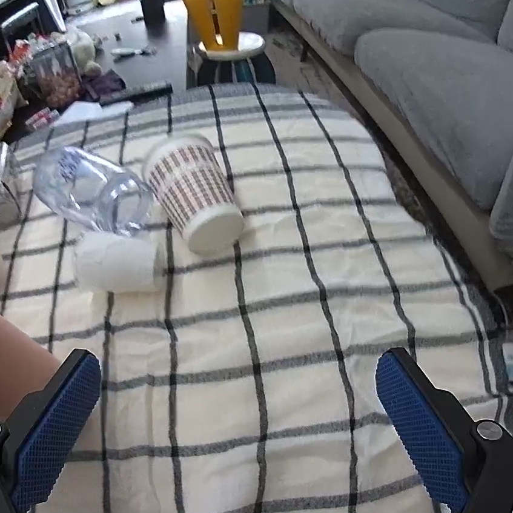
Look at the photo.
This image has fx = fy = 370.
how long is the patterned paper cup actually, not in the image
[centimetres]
Around 11.2 centimetres
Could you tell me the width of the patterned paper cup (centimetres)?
Around 5.7 centimetres
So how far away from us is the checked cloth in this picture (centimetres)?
Around 20.4 centimetres
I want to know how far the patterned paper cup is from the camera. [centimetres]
Around 30.5 centimetres
